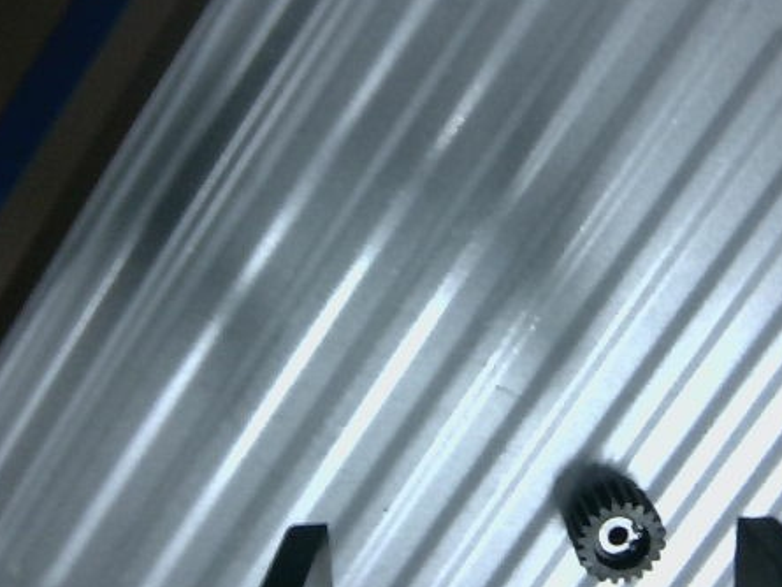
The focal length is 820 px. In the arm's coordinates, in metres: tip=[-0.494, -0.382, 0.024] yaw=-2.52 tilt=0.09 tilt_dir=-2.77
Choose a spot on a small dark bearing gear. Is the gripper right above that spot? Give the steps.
Small dark bearing gear: at (615, 529)
Going straight down, the gripper lands at: (505, 477)
Gap right in the picture ≈ 0.026 m
Gap up in the picture ≈ -0.013 m
Picture right, in the arm's axes = (cos(yaw), sin(yaw)) = (cos(-2.52), sin(-2.52)) = (-0.813, -0.582)
Picture up, in the arm's axes = (-sin(yaw), cos(yaw)) = (0.582, -0.813)
Move = gap right × picture right + gap up × picture up = 0.026 × (-0.813, -0.582) + (-0.013) × (0.582, -0.813) = (-0.029, -0.005) m
Target = tip + move = (-0.494, -0.382) + (-0.029, -0.005) = (-0.523, -0.387) m
Length of the move = √((-0.029)² + (-0.005)²) = 0.029 m
Lined up (within 0.02 m)? 0.029 ≥ 0.02, so no
